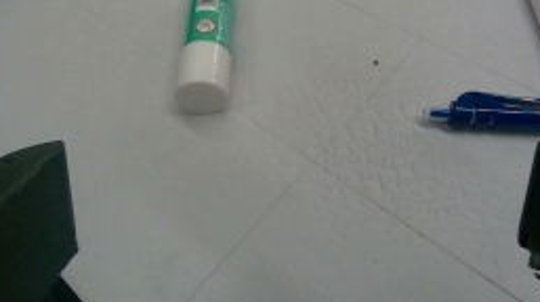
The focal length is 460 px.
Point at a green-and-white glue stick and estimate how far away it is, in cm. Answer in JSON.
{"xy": [206, 53], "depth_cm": 21.8}
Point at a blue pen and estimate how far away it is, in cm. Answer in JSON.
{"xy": [478, 112], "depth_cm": 19.8}
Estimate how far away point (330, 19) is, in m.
0.253
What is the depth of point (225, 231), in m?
0.195
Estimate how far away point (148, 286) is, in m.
0.186
